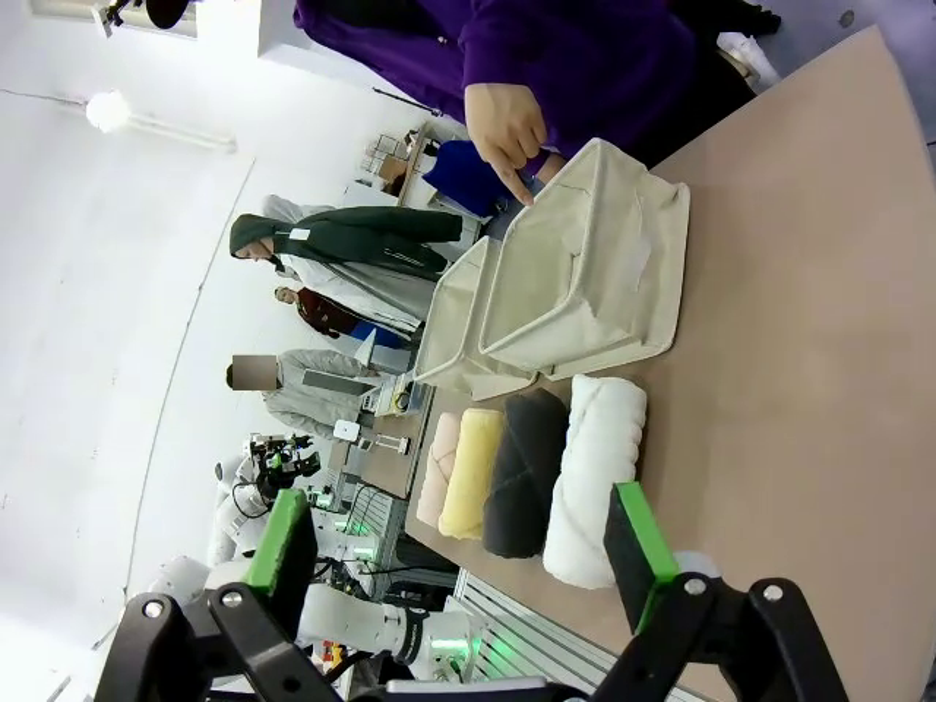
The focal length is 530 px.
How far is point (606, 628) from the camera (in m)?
0.488
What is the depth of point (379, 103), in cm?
454.2
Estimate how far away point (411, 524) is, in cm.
121.7
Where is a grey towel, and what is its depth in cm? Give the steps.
Location: (528, 461)
Edges: (507, 557), (543, 390)
Apparent size = sqrt((543 - 507)**2 + (557 - 390)**2) = 171 px
Real size ~ 21.7 cm
Depth = focal length * real size / apparent size = 530 * 21.7 / 171 = 67.3 cm
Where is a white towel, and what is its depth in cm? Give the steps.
Location: (609, 405)
Edges: (576, 585), (612, 379)
Apparent size = sqrt((612 - 576)**2 + (585 - 379)**2) = 209 px
Real size ~ 20.5 cm
Depth = focal length * real size / apparent size = 530 * 20.5 / 209 = 52.0 cm
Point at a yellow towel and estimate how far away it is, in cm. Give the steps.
Location: (483, 424)
Edges: (458, 536), (485, 409)
Apparent size = sqrt((485 - 458)**2 + (536 - 409)**2) = 130 px
Real size ~ 20.7 cm
Depth = focal length * real size / apparent size = 530 * 20.7 / 130 = 84.4 cm
